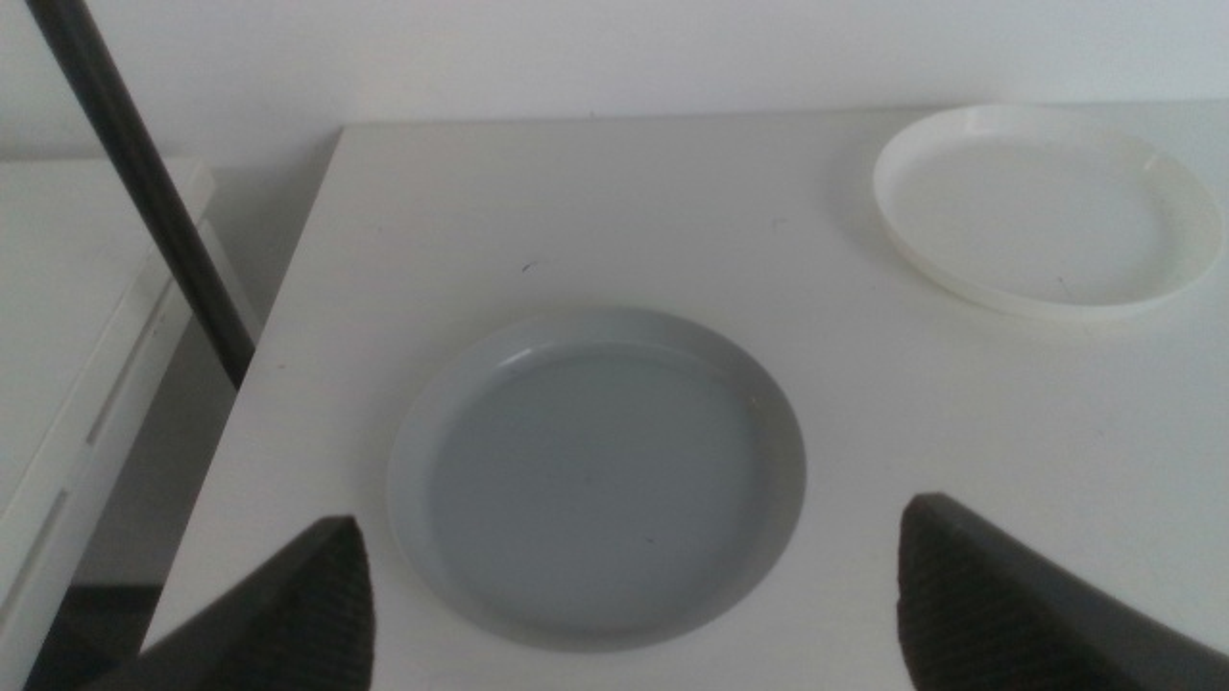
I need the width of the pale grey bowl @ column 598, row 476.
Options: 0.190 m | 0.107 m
0.190 m
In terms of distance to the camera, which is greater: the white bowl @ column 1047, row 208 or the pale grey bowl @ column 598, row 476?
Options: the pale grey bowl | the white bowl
the white bowl
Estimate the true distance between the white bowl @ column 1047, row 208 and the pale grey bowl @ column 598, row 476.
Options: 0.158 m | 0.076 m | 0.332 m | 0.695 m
0.332 m
